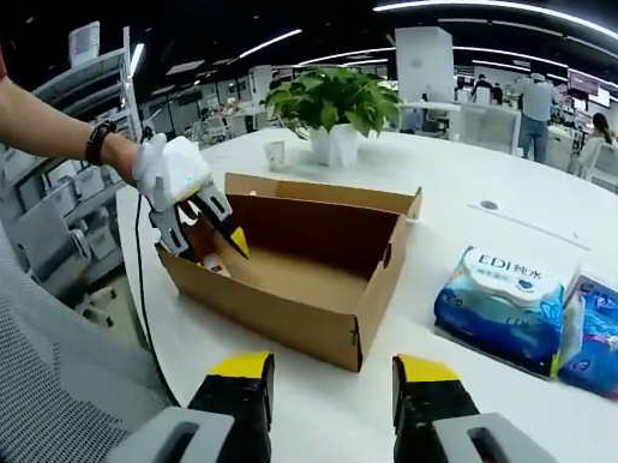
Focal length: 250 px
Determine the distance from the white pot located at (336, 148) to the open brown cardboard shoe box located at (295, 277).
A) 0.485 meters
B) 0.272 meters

A) 0.485 meters

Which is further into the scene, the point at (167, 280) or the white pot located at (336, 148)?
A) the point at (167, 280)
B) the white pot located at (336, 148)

B) the white pot located at (336, 148)

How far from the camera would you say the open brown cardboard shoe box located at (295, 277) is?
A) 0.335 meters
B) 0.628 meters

A) 0.335 meters

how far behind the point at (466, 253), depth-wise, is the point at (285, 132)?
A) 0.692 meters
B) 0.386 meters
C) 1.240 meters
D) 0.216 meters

C) 1.240 meters

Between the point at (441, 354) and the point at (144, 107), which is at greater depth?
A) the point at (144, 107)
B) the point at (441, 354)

A) the point at (144, 107)

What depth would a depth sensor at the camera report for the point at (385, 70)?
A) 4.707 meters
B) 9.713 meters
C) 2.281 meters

A) 4.707 meters

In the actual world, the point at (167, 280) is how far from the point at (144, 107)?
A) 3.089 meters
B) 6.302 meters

B) 6.302 meters

